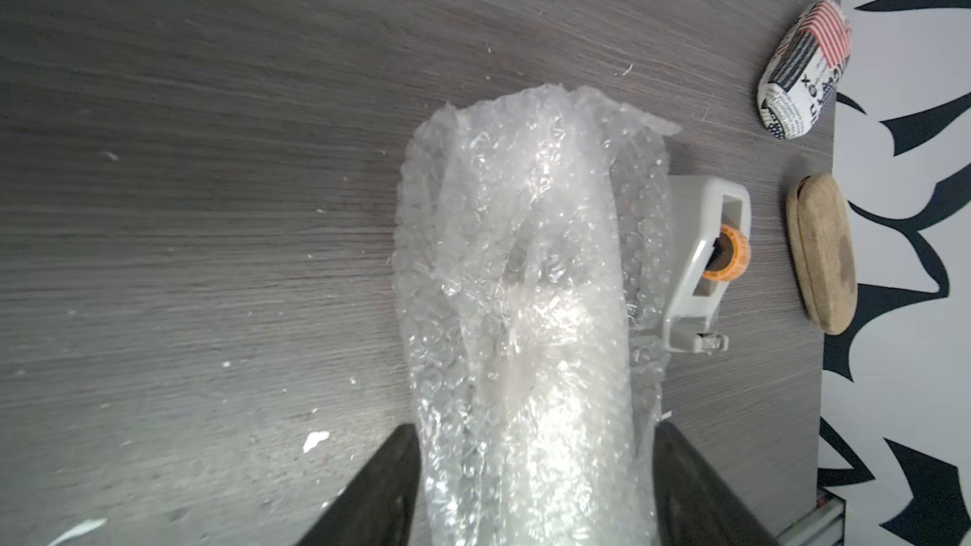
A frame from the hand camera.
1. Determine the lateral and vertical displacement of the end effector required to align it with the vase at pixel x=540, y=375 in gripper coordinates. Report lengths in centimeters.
right by 0.7 and down by 2.2
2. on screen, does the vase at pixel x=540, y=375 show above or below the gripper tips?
Above.
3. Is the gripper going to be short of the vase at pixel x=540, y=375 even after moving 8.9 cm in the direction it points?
No.
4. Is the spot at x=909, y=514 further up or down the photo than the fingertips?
Down.
